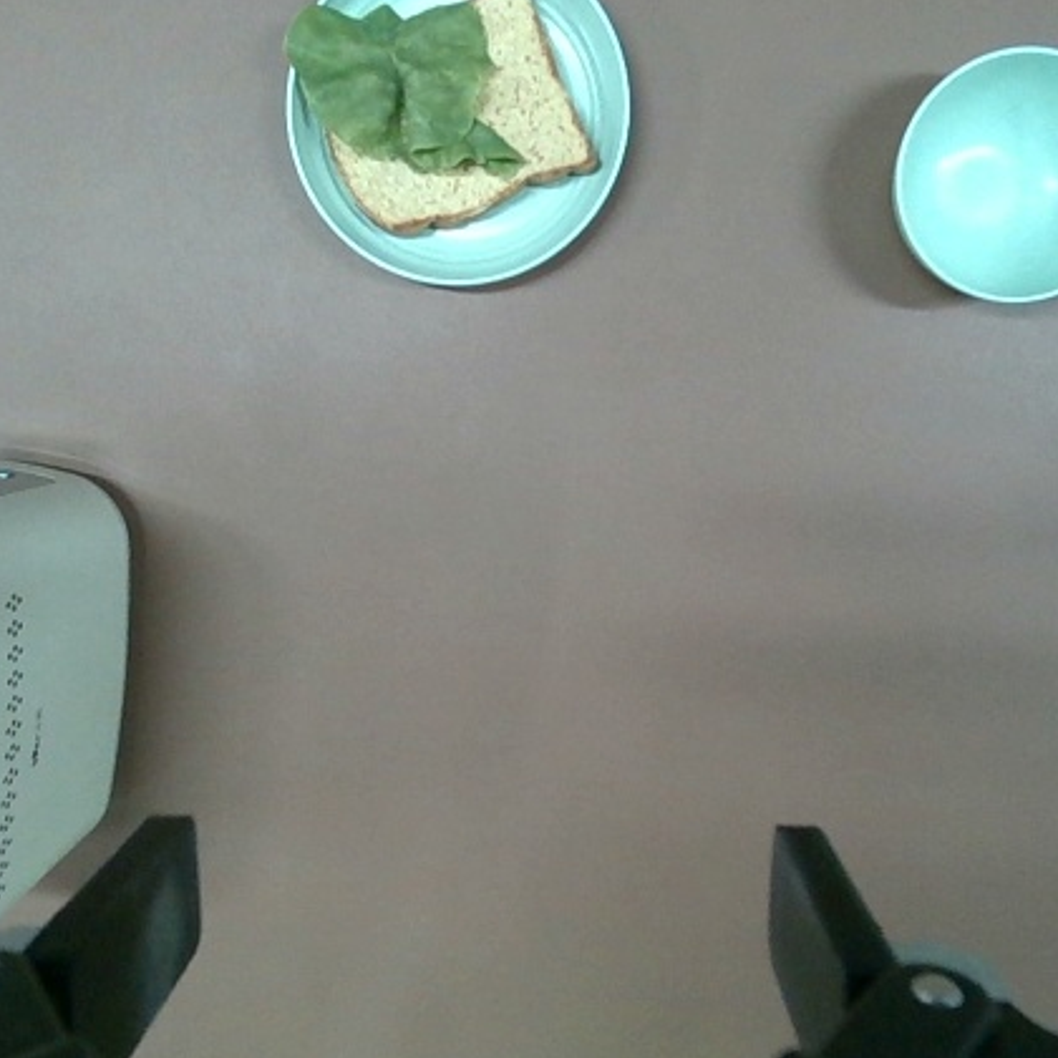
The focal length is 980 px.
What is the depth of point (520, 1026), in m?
0.66
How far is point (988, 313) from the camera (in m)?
0.59
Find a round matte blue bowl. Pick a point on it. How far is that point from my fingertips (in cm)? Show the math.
Where the fingertips would meet: at (485, 878), depth ≈ 16.4 cm
Round matte blue bowl: at (1023, 157), depth ≈ 56.3 cm
Ahead = object depth - fingertip depth = 56.3 - 16.4 = 39.9 cm
Right of the fingertips ≈ 28.7 cm
Down from the fingertips ≈ -26.7 cm
Distance = sqrt(ahead^2 + right^2 + down^2) = sqrt(39.9^2 + 28.7^2 + (-26.7)^2) = 55.9 cm
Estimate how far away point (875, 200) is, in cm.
58.3
